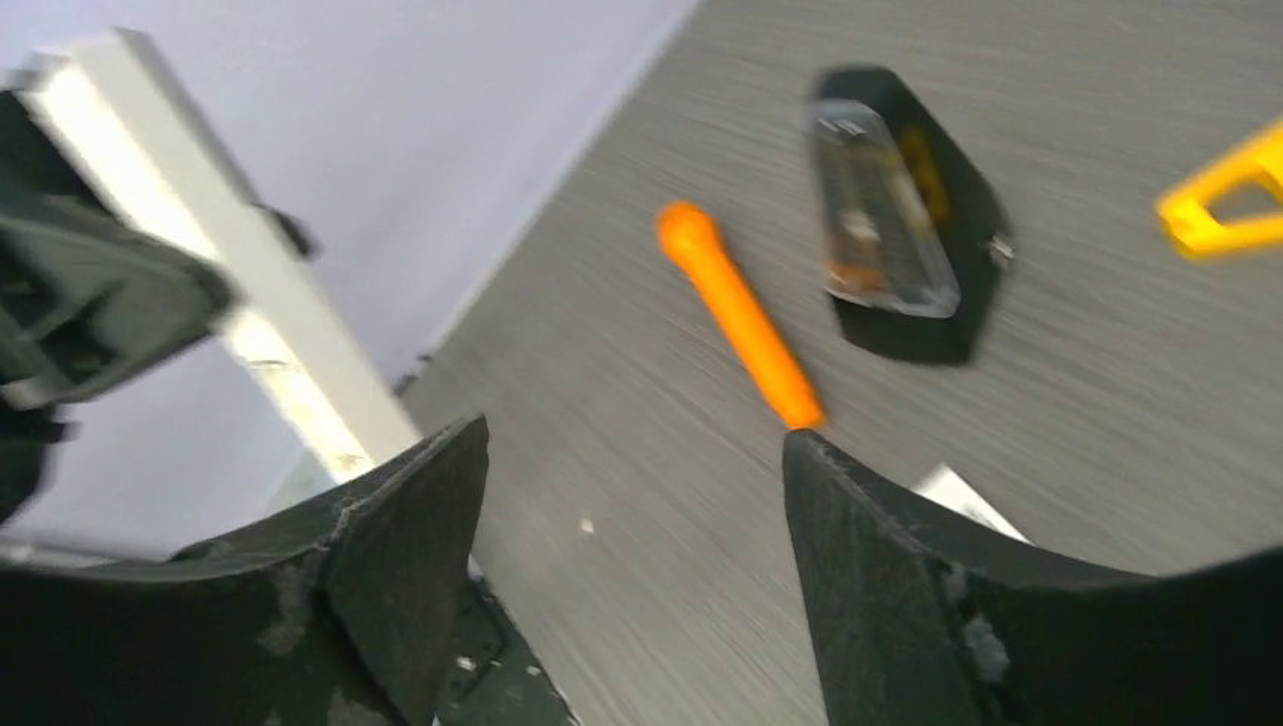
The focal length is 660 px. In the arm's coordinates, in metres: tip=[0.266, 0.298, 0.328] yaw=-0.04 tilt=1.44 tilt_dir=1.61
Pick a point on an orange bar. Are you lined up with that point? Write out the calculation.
Orange bar: at (692, 245)
Going straight down, the gripper lands at: (924, 628)
Gap right in the image ~ -0.111 m
Gap up in the image ~ 0.295 m
Image right, in the arm's axes = (cos(yaw), sin(yaw)) = (cos(-0.04), sin(-0.04)) = (0.999, -0.040)
Image up, in the arm's axes = (-sin(yaw), cos(yaw)) = (0.040, 0.999)
Move = gap right * image right + gap up * image up = -0.111 * (0.999, -0.040) + 0.295 * (0.040, 0.999) = (-0.099, 0.299) m
New position = tip + move = (0.266, 0.298) + (-0.099, 0.299) = (0.167, 0.597) m
Length of the move = sqrt((-0.099)**2 + 0.299**2) = 0.315 m
Lined up (within 0.02 m)? 0.315 >= 0.02, so no
